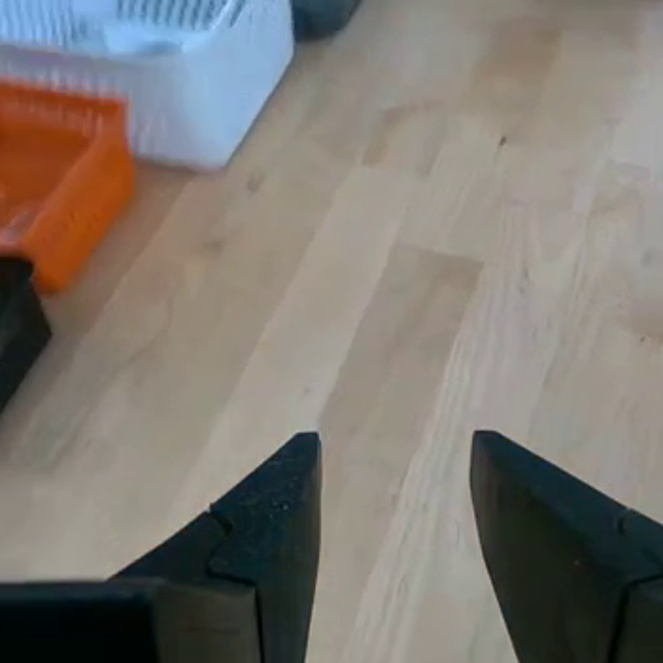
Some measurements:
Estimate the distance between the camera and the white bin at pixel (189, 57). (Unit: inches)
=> 12.2
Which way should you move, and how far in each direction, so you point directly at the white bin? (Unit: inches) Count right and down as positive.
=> -3.4, -3.4
